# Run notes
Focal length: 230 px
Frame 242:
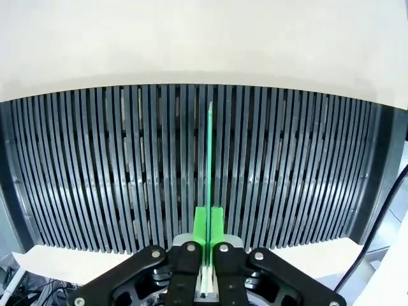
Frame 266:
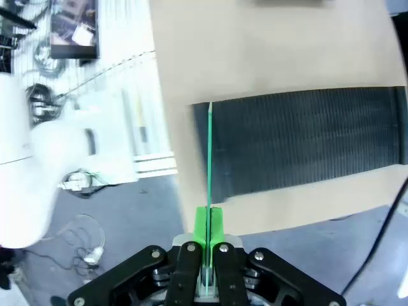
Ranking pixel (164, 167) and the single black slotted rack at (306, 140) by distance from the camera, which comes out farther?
pixel (164, 167)
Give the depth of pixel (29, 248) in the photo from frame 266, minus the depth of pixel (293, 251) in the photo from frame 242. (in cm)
125.9
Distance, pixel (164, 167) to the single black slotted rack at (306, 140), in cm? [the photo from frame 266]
35.1
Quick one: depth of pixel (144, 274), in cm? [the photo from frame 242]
8.8
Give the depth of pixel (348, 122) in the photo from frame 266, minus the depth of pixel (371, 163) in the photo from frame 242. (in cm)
17.2
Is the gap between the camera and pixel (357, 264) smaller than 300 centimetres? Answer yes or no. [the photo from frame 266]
Yes.
